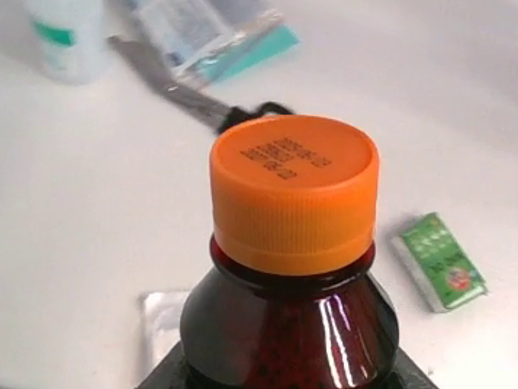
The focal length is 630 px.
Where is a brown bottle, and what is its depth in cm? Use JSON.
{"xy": [288, 327], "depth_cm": 10.5}
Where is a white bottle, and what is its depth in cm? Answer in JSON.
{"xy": [66, 2], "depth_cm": 35.1}
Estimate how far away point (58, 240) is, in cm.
37.5
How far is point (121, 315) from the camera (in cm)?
36.7
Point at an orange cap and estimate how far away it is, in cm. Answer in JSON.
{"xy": [292, 161], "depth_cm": 10.2}
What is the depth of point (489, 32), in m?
0.503
